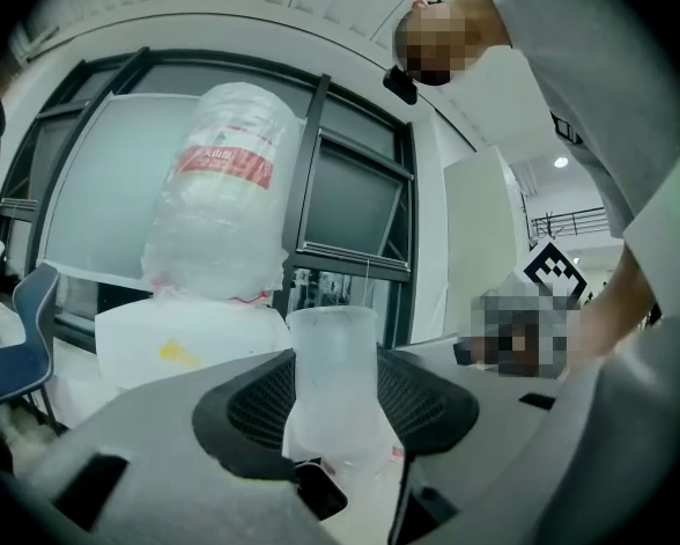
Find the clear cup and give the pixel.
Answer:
[333, 372]

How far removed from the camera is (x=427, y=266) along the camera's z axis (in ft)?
3.811

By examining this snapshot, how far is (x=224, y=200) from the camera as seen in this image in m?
0.225

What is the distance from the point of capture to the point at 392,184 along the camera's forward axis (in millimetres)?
1359

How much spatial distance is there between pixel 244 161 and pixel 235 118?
3.69 inches

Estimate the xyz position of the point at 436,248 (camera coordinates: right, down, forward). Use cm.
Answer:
(66.2, -16.3, 111.0)

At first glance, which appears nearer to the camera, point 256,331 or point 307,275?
point 256,331

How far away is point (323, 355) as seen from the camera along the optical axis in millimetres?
100

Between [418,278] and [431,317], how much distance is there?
11.80 inches

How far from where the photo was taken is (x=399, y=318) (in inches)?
50.47

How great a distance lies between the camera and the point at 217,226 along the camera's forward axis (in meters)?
0.225

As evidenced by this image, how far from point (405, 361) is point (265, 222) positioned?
293 mm

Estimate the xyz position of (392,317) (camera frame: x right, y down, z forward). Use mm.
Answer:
(416, 359, 1340)

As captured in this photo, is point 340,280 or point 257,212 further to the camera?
point 340,280

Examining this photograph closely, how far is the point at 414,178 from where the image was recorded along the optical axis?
1300 millimetres

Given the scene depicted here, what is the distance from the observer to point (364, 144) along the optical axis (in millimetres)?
1339

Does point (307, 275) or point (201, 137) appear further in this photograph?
point (307, 275)

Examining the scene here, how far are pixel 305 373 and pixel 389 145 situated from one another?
196.8 centimetres
